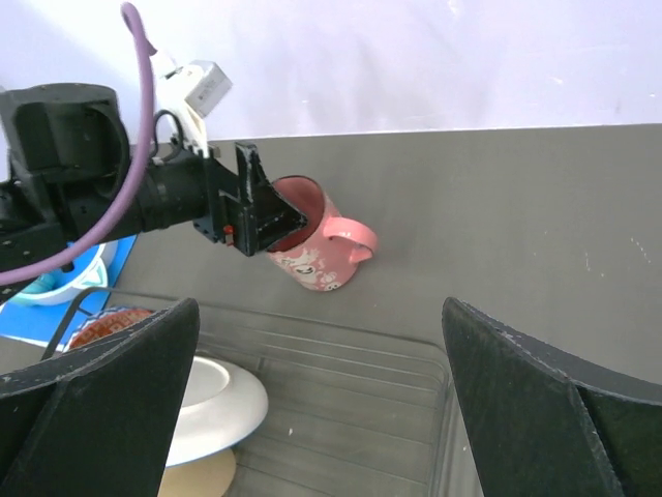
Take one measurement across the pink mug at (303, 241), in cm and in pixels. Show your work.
Physical span ≈ 8.3 cm
Opposite edges: (282, 267), (334, 206)
Span in pixels = √((334 - 282)² + (267 - 206)²) = 80 px
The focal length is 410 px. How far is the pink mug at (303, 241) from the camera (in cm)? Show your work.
Distance from the camera = focal length × physical span / span in pixels = 410 × 8.3 / 80 = 42.5 cm
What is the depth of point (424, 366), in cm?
40.0
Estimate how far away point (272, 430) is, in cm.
41.7
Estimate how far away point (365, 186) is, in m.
0.533
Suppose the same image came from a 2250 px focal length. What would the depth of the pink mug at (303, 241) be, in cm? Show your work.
Distance from the camera = focal length × physical span / span in pixels = 2250 × 8.3 / 80 = 233.4 cm
